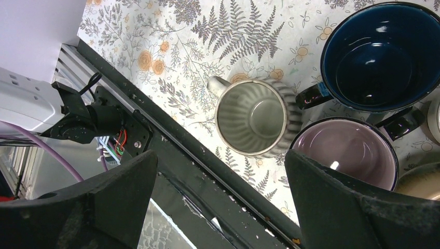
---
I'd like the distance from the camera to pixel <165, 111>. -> about 42.5 cm
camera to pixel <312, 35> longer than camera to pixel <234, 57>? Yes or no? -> no
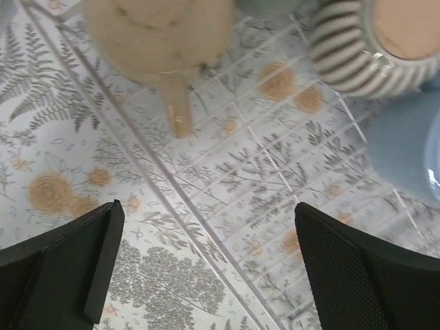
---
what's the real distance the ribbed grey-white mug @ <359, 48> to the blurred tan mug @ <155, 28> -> about 13.2 cm
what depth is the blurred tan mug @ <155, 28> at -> about 16.6 cm
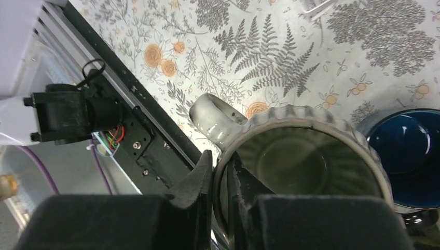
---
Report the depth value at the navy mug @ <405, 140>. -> about 25.8 cm
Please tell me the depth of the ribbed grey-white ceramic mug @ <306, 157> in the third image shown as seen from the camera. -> about 15.1 cm
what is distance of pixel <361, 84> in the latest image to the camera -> about 27.5 cm
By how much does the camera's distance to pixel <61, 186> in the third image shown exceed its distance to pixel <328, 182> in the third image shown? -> about 40.2 cm
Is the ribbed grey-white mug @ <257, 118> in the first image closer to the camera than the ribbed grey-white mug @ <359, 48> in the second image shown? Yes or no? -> no
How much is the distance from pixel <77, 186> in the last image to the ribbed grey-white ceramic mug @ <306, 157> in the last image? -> about 55.8 cm
